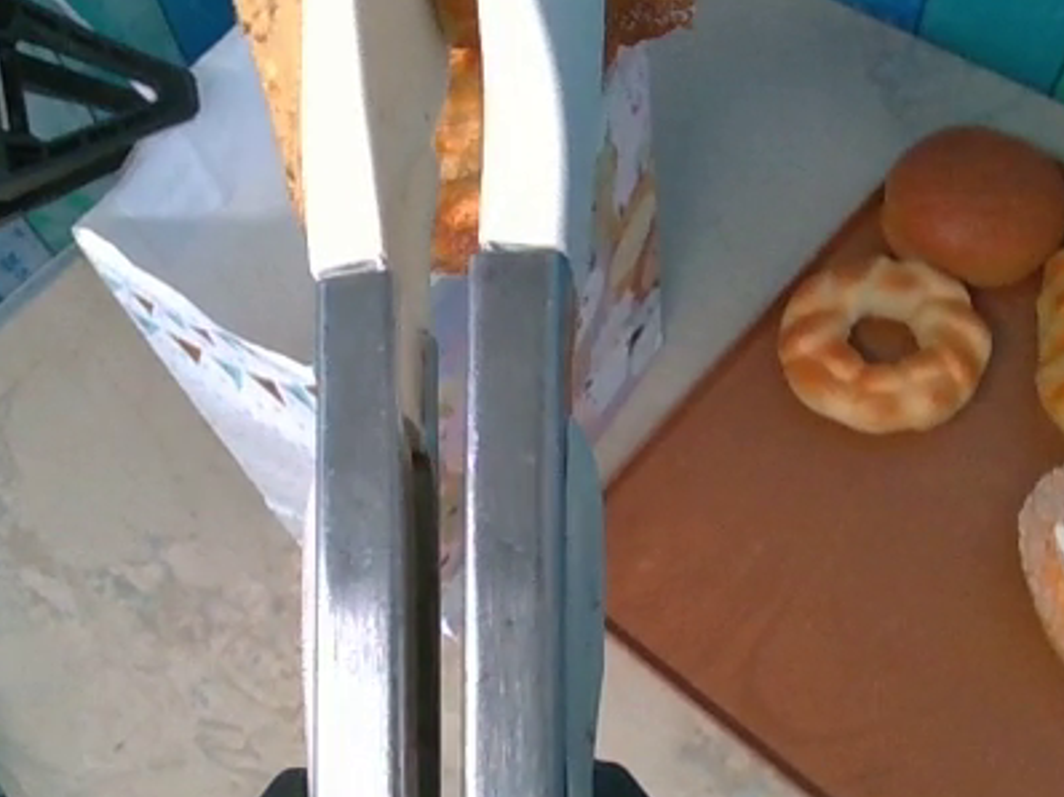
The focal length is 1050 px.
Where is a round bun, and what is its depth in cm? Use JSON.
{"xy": [979, 201], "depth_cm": 55.1}
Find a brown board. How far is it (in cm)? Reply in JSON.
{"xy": [814, 573], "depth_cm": 52.1}
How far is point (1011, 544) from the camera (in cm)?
51.0
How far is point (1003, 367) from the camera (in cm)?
54.9
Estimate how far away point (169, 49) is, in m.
0.740
